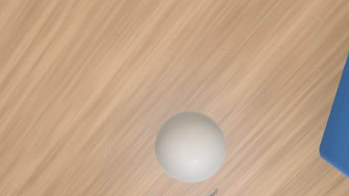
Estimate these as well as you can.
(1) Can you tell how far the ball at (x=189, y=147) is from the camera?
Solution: 21 cm
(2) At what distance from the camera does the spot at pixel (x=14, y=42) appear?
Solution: 23 cm
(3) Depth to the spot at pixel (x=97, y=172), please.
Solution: 26 cm
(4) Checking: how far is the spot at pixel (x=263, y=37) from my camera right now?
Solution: 25 cm
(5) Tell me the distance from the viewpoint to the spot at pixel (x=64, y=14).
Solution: 23 cm
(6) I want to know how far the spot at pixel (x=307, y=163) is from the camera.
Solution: 28 cm
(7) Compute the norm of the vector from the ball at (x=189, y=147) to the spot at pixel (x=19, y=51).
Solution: 16 cm
